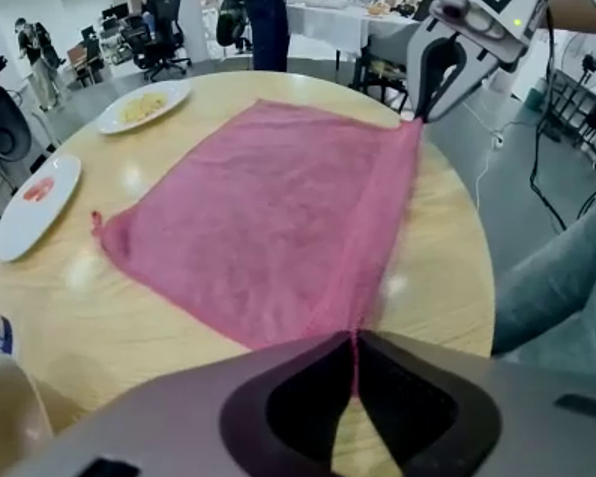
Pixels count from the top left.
From the camera, how far is the towel @ [264, 213]? (in inches) Format: JSON
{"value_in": 7.4}
